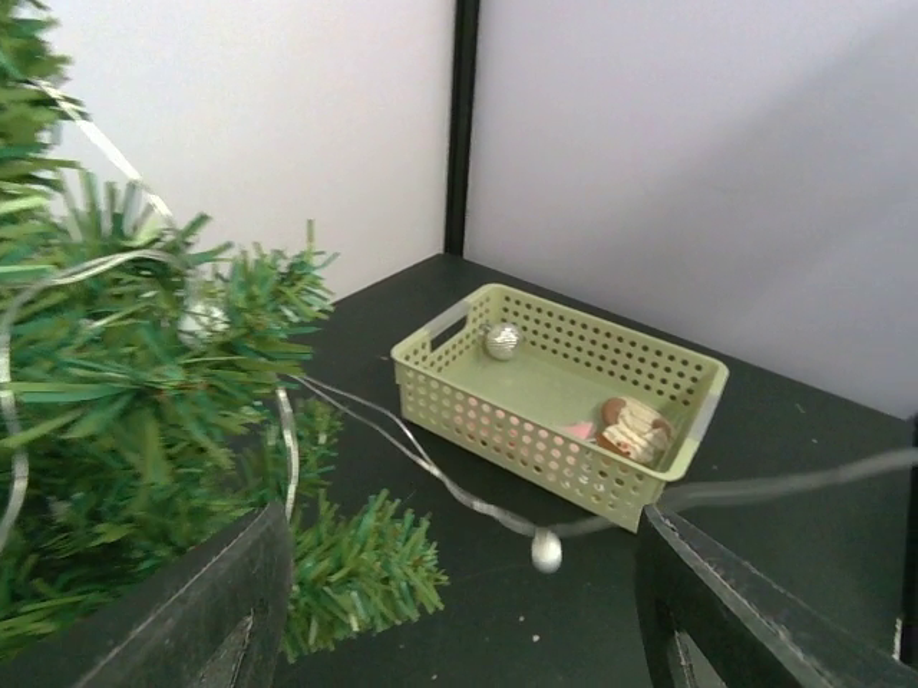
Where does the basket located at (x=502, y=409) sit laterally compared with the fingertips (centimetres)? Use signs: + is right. 3.2
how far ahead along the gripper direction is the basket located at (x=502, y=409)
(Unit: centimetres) 36.4
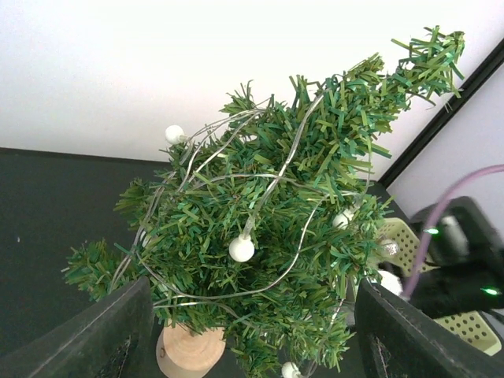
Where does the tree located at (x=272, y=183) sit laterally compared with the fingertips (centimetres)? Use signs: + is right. 0.9
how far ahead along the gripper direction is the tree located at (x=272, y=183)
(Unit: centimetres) 8.4
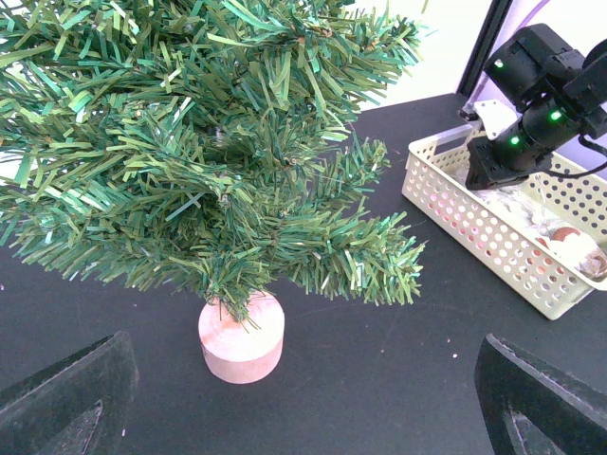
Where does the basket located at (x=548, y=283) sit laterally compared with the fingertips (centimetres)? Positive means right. 27.4
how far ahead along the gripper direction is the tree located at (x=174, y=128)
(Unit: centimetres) 9.3
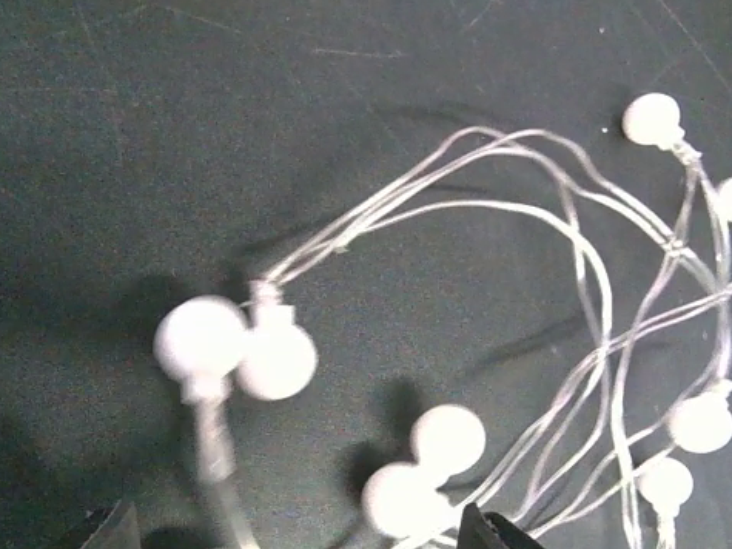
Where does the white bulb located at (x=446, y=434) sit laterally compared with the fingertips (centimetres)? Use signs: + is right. 3.5
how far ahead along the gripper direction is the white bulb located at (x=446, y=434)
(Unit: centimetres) 5.0
